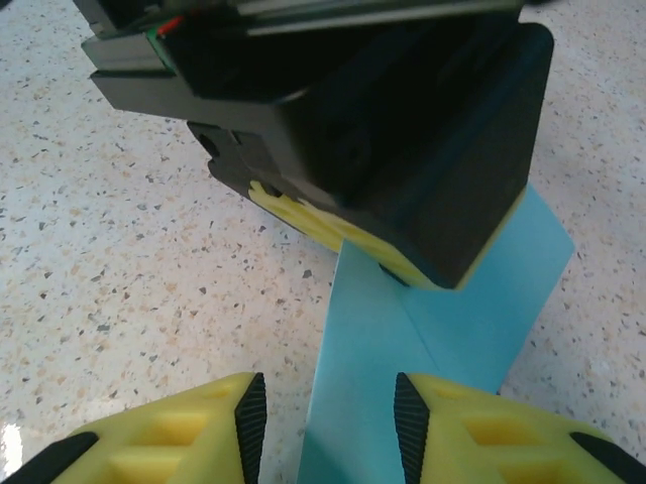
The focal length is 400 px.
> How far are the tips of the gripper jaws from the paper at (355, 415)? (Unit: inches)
1 in
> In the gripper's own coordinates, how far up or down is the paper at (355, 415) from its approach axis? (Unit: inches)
1 in down
